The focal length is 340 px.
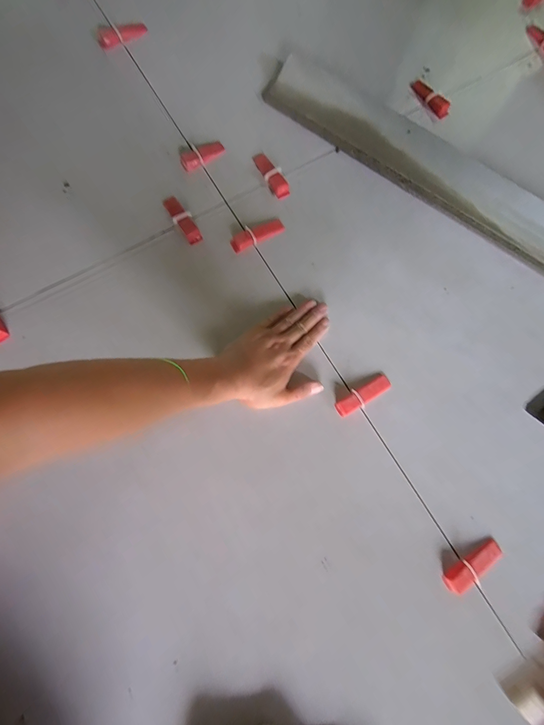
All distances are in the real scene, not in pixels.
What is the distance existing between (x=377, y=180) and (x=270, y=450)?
46.1 centimetres

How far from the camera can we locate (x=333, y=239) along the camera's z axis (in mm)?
552

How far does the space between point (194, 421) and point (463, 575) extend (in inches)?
15.41

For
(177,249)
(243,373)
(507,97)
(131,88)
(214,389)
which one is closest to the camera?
(214,389)

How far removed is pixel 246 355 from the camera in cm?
43.5

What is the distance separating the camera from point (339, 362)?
482 mm

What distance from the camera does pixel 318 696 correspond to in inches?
15.49

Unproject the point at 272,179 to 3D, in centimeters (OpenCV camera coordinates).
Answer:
(0.0, -28.8, 53.2)

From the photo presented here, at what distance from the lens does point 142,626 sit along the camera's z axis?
16.10 inches

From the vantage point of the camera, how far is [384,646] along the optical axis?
413 millimetres

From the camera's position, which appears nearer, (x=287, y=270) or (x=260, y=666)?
(x=260, y=666)

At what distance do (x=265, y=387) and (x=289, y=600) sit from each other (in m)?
0.26

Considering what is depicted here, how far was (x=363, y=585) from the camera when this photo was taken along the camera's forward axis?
1.405 feet

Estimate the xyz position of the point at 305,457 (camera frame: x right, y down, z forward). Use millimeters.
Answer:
(47, 132, 471)

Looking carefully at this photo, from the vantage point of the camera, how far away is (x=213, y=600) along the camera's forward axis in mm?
418

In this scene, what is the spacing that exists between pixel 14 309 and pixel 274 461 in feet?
1.38

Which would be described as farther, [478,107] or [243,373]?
[478,107]

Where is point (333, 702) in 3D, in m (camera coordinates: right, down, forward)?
(0.072, 0.394, 0.393)

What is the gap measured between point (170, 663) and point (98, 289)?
1.622 ft

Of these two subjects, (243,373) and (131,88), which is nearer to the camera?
(243,373)

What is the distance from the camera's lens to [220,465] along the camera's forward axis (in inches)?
18.58

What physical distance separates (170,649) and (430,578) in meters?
0.33

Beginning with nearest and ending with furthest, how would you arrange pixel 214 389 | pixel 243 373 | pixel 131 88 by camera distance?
pixel 214 389 → pixel 243 373 → pixel 131 88
